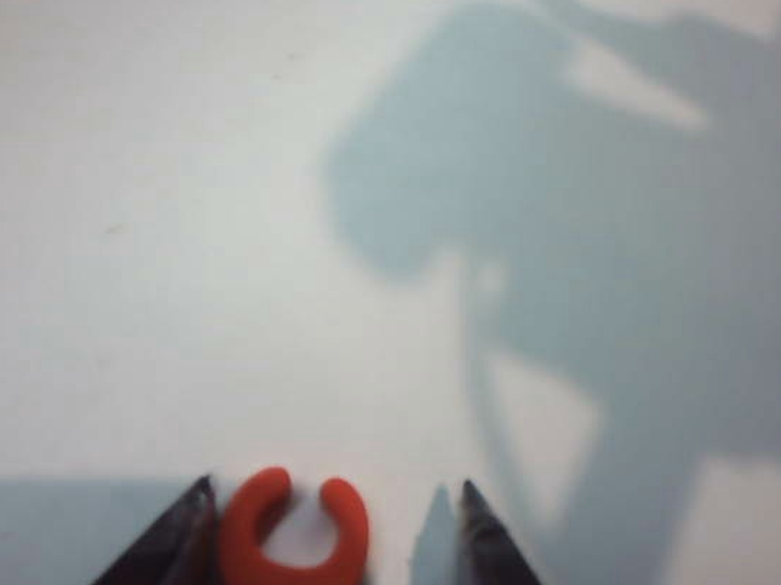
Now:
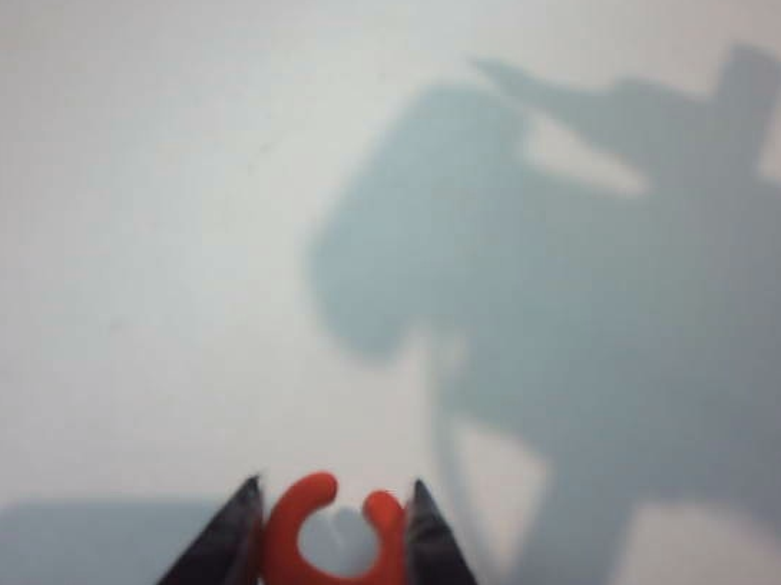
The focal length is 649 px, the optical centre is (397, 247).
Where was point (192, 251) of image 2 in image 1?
[192, 150]
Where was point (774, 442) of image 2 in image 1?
out of view
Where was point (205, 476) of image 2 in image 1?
[193, 396]
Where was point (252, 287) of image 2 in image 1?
[259, 193]
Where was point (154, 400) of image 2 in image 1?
[136, 307]
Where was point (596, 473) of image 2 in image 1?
[652, 424]
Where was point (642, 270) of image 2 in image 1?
[702, 208]
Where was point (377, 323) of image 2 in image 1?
[401, 242]
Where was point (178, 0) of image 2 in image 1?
out of view
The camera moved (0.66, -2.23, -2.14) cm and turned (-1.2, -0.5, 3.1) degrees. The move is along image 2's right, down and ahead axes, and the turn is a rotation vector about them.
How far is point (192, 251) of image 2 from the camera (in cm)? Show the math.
Same point in image 1: (192, 150)
Lens distortion: small
Corrected for the turn = (192, 150) rotated by (1.2, 0.5, -3.1) degrees = (192, 147)
Parallax in y = 147 − 251 = -104 px
Pixels from centre = 147 − 247 = -100 px
Depth = (focal length × move down − pixels from centre × move ahead) / parallax = (649 × (-2.23) − (-100) × (-2.14)) / (-104) = (-1447.27 − 214) / (-104) = -1661.27 / (-104) = 16.0 cm
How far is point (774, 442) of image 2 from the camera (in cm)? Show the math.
Same point in image 1: out of view, so can't triangulate
Depth by eye ≈ 15.3 cm
